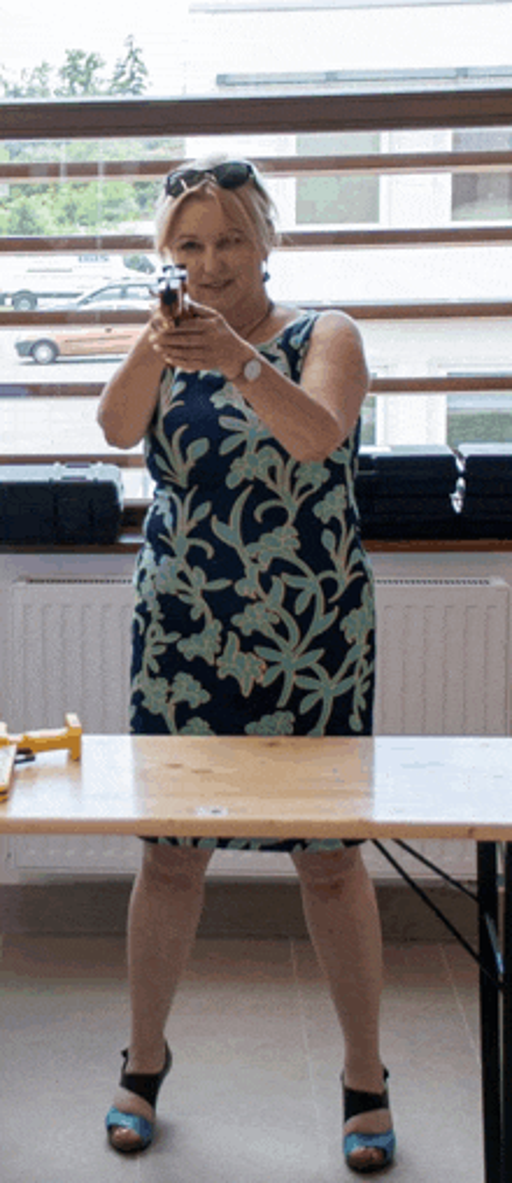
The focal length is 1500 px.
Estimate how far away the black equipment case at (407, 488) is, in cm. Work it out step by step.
Edges: (355, 488), (456, 488)
Physical span: about 19.3 cm
Span in pixels = 456 - 355 = 101 px
Distance = focal length * physical span / span in pixels = 1500 * 19.3 / 101 = 286.6 cm
